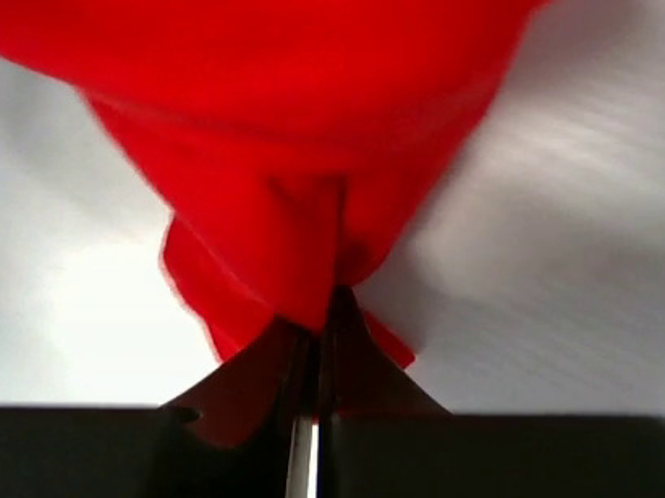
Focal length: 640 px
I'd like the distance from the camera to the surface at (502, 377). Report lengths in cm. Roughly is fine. around 14 centimetres
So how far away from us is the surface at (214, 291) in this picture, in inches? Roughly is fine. around 7 inches
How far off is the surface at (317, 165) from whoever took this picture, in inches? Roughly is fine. around 5 inches
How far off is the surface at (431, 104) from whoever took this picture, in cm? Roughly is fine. around 11 centimetres
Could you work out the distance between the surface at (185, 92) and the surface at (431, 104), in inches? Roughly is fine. around 2 inches
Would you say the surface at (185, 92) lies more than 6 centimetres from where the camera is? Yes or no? yes
